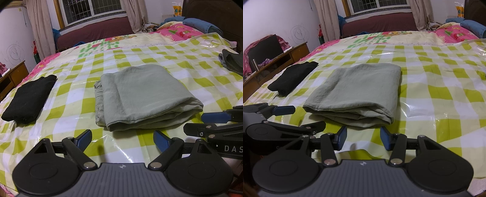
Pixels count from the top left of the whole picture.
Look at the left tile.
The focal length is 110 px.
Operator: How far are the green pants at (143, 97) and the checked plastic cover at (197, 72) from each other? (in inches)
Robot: It comes to 9.8 inches.
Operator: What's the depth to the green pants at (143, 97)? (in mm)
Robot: About 230 millimeters from the camera.
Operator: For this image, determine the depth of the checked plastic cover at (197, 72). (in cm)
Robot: 31.5 centimeters from the camera.
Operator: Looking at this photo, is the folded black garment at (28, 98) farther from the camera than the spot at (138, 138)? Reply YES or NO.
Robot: YES
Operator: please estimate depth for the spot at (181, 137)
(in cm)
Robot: It's 16.8 centimeters away.
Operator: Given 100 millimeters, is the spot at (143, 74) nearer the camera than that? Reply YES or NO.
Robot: NO
